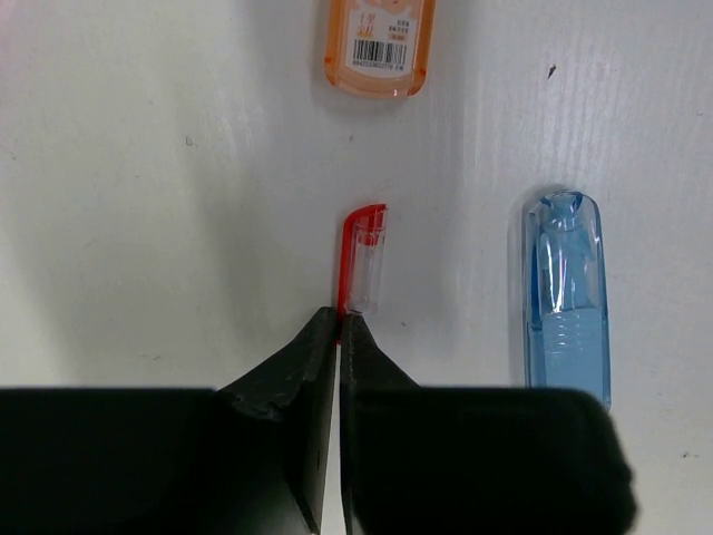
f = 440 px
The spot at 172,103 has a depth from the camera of 12.6 cm.
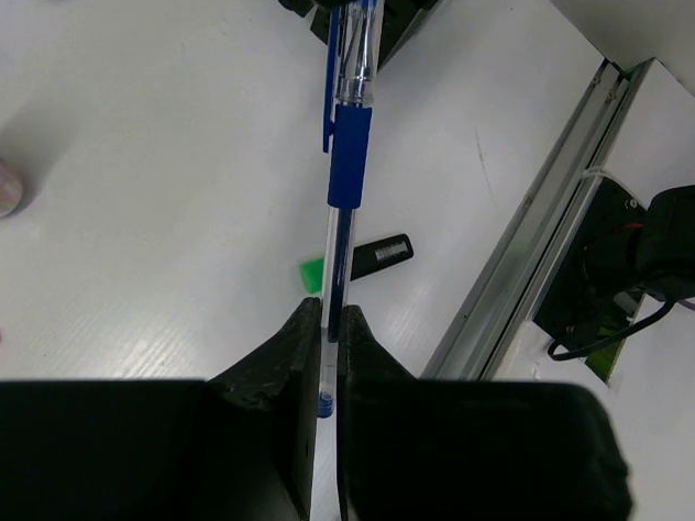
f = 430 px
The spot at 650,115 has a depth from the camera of 52.5 cm.
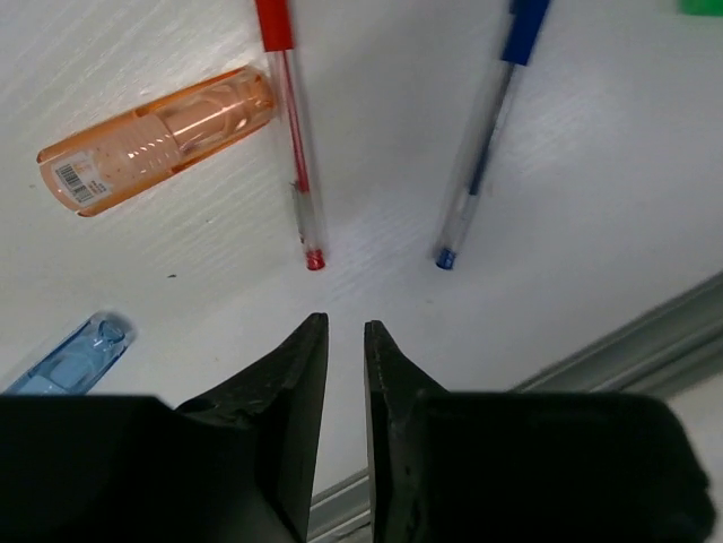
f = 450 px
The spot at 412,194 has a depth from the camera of 18.4 cm.
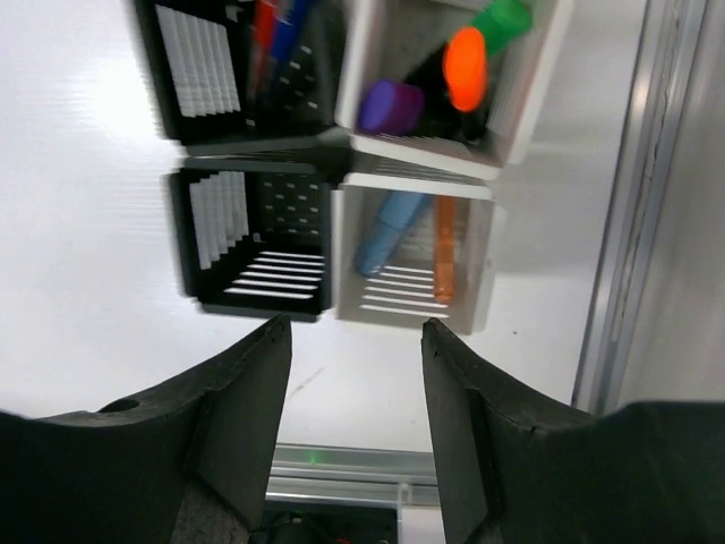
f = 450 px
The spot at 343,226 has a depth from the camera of 22.6 cm.
